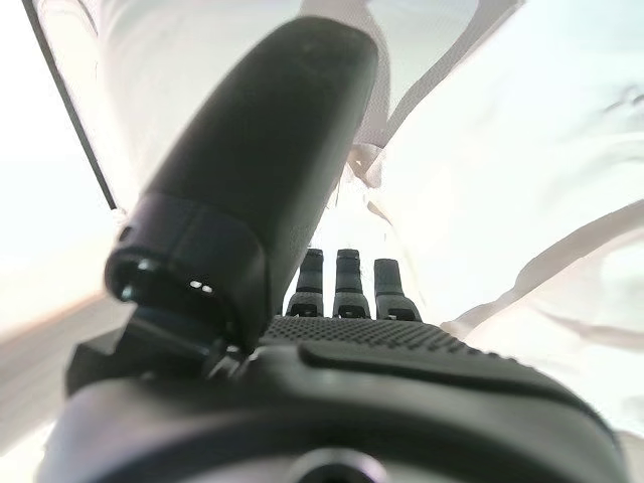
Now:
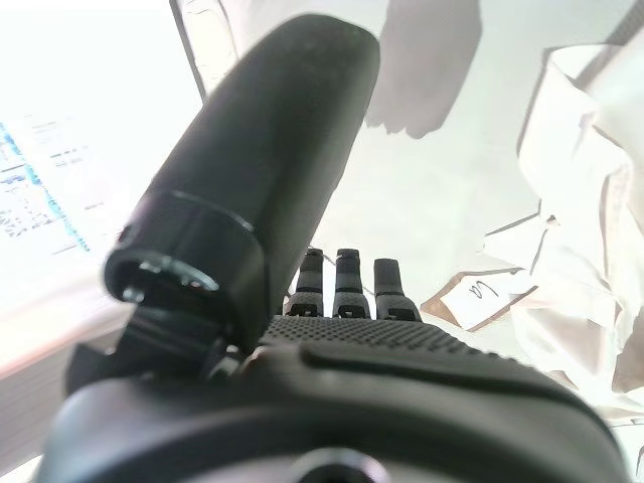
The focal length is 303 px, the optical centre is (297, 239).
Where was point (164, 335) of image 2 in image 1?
on the gripper
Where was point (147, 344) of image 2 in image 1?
on the gripper
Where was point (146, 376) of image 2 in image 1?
on the gripper
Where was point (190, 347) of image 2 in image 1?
on the gripper
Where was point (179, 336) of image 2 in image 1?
on the gripper
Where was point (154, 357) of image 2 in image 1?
on the gripper
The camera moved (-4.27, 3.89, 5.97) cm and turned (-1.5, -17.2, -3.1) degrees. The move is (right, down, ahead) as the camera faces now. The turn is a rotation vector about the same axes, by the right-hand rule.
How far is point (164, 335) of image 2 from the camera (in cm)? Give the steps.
Same point in image 1: it moves with the camera, so can't triangulate
Estimated depth ≈ 4.8 cm
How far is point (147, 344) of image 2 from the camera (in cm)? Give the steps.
Same point in image 1: it moves with the camera, so can't triangulate
Estimated depth ≈ 4.7 cm
